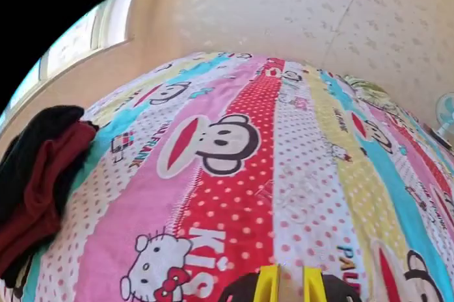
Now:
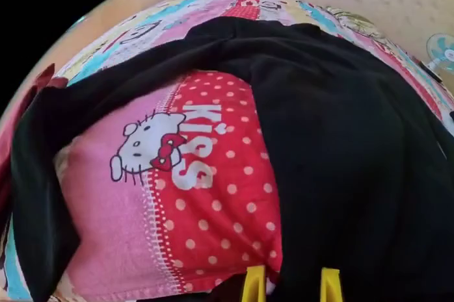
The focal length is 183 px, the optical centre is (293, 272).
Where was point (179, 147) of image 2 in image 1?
[182, 285]
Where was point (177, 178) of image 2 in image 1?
out of view
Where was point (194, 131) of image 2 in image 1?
[198, 265]
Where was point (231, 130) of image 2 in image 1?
[230, 265]
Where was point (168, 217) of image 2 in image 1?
out of view
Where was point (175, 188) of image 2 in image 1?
out of view
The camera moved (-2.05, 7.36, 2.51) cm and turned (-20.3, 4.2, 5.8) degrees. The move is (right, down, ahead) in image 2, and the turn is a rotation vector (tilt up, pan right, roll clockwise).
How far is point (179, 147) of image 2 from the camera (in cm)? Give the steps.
Same point in image 1: (182, 285)
Lens distortion: too large to triangulate
Estimated depth ≈ 11.5 cm
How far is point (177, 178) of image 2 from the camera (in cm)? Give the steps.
Same point in image 1: out of view, so can't triangulate
Estimated depth ≈ 11.3 cm
